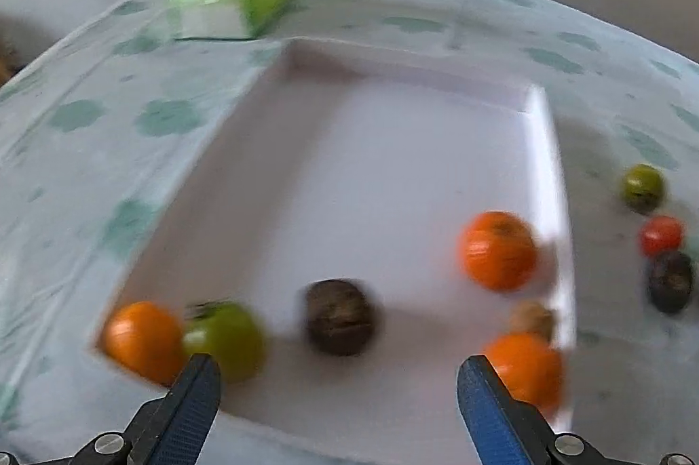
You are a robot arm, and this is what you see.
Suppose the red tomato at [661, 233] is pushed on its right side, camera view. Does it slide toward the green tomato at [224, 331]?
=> yes
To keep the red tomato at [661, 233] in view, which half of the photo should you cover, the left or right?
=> left
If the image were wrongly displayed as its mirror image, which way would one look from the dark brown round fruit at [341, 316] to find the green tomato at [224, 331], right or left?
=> right
